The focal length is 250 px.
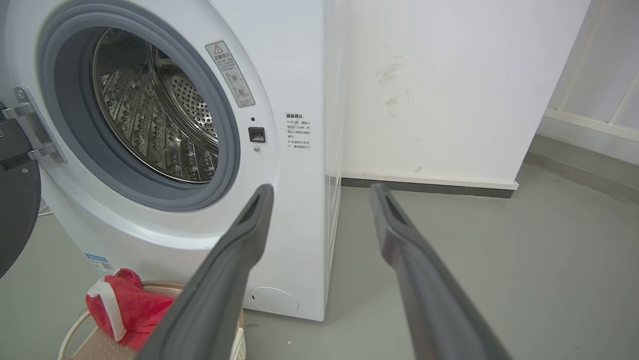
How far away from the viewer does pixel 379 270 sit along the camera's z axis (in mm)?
713

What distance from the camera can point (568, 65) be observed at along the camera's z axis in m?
1.084

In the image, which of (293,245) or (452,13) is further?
(452,13)

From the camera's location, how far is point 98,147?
18.32 inches

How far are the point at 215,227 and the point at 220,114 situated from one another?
0.237 metres

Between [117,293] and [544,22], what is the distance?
1.241 metres

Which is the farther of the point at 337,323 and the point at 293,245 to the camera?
the point at 337,323

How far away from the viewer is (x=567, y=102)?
1.158 metres

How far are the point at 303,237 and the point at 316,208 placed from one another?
0.072 metres

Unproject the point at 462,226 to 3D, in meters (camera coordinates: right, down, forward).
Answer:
(0.504, 0.174, 0.849)

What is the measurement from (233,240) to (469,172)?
3.473 ft

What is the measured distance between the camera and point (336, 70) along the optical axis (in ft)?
1.328

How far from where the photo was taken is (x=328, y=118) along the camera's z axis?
1.088ft

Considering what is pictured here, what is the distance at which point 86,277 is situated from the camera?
2.309 feet

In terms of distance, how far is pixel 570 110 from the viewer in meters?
1.165

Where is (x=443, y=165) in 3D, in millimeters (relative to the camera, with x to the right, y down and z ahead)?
(485, -42, 947)

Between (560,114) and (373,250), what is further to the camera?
(560,114)
